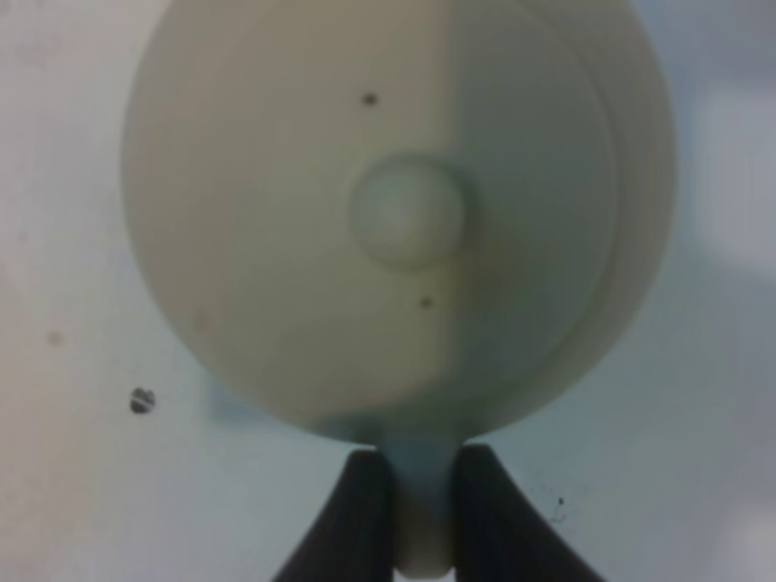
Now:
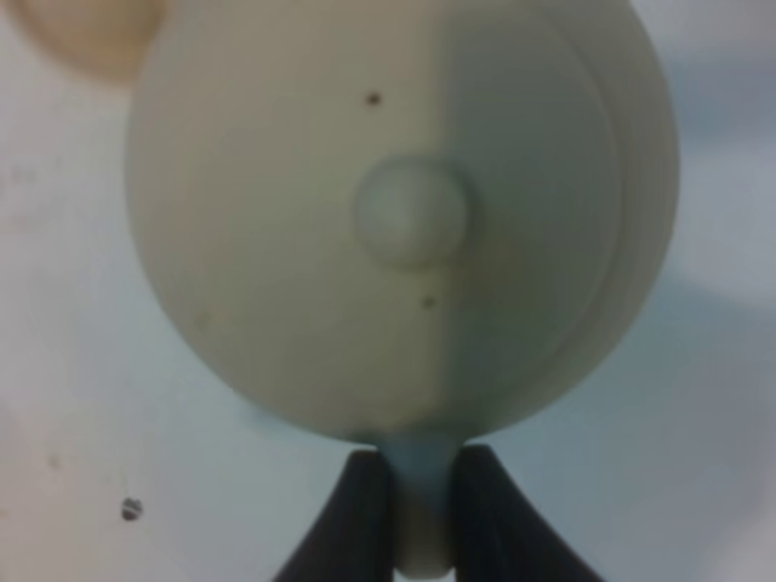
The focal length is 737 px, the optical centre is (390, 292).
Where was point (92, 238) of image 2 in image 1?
[109, 77]
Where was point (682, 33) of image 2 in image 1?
out of view
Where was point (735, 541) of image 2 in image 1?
out of view
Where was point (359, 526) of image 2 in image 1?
on the gripper
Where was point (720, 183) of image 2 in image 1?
out of view
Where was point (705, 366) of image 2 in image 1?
out of view
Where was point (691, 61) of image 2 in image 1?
out of view
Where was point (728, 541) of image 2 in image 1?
out of view
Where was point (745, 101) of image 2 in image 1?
out of view
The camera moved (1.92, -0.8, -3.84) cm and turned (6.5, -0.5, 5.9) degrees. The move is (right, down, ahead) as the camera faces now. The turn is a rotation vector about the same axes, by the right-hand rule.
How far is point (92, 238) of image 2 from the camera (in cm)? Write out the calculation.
In image 1: (109, 77)
Lens distortion: small
Corrected for the turn = (109, 77) rotated by (-6.5, 0.5, -5.9) degrees = (107, 194)
Disparity in y = 194 - 238 = -44 px
Pixels from centre = 194 - 292 = -98 px
Depth = (focal length * move down - pixels from centre * move ahead) / disparity = (737 * (-0.8) - (-98) * (-3.84)) / (-44) = (-589.6 - 376.32) / (-44) = -965.92 / (-44) = 22.0 cm
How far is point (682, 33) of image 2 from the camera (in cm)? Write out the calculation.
In image 1: out of view, so can't triangulate
Depth by eye: about 27.0 cm
